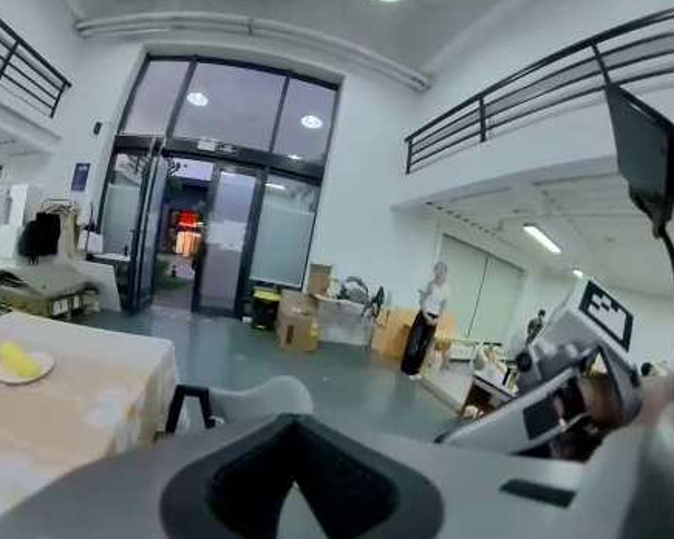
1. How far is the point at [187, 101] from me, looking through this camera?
3.053 metres
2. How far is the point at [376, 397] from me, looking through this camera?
2.104 metres
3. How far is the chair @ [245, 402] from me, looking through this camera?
0.605 metres
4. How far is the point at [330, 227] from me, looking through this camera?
3.639 metres
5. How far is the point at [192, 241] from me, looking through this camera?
3.913 metres
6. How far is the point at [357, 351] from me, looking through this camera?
3.386 metres
